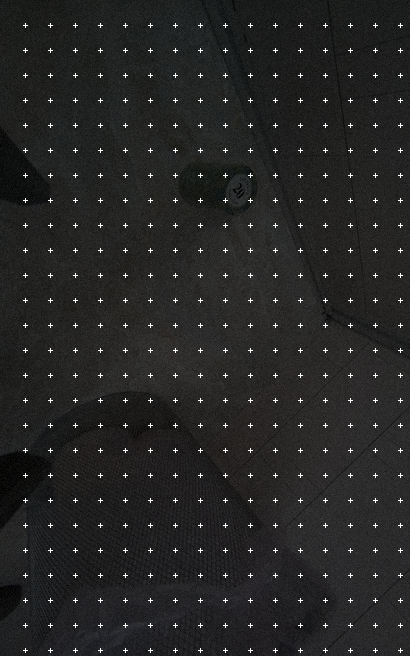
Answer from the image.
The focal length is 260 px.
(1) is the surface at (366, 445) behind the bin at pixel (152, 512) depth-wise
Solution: yes
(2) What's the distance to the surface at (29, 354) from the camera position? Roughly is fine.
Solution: ~27 centimetres
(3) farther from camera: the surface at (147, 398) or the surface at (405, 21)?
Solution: the surface at (147, 398)
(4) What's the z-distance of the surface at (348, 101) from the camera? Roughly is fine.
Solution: ~26 centimetres
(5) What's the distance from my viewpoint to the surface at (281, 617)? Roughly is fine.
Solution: ~19 centimetres
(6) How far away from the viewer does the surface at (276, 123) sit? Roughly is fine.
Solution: ~33 centimetres
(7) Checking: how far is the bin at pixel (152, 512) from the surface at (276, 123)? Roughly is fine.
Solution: ~46 centimetres
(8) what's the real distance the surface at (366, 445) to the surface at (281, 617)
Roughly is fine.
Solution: ~39 centimetres
